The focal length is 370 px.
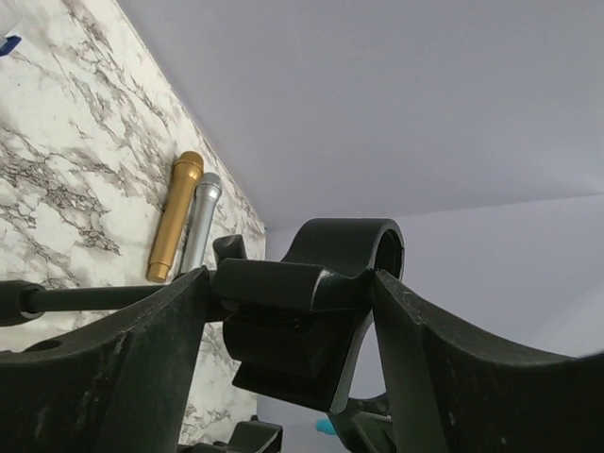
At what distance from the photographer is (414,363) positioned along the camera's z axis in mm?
86

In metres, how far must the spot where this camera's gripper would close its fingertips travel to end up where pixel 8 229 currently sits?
0.32

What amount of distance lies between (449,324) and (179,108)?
0.68 metres

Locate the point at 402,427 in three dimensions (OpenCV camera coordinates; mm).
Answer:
(26, 53, 99)

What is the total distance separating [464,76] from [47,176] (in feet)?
2.13

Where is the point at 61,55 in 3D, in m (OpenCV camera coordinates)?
(-0.276, -0.200, 0.416)

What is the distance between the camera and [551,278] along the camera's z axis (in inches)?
35.51

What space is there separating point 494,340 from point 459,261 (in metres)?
0.97

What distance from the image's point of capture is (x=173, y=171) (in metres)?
0.62

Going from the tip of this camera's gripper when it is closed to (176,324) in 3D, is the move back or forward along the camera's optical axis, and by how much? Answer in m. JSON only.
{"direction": "back", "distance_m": 0.038}

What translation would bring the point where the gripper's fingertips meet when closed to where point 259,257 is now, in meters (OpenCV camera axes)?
(-0.118, 0.053, 0.866)

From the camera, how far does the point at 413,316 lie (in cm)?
9.3

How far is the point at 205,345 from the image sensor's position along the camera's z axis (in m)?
0.67

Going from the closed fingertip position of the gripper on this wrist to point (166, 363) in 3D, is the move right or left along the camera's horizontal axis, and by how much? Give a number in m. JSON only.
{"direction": "left", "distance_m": 0.032}

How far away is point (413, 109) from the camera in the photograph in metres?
0.72

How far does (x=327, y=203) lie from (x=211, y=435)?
60.9cm

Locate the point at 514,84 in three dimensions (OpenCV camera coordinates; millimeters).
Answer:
(381, -265, 662)

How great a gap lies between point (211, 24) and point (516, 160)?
2.343ft

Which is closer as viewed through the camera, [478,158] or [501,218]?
[478,158]

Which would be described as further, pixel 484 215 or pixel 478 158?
pixel 484 215

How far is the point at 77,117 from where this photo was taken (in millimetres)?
429

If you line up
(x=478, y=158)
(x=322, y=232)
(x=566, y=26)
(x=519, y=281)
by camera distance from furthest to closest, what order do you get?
(x=519, y=281) → (x=478, y=158) → (x=566, y=26) → (x=322, y=232)

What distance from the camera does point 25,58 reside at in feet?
1.22

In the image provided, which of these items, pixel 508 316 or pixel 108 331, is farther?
pixel 508 316

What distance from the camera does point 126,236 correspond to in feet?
1.62

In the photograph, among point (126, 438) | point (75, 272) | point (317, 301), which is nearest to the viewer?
point (126, 438)

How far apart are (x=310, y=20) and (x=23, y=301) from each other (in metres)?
0.54
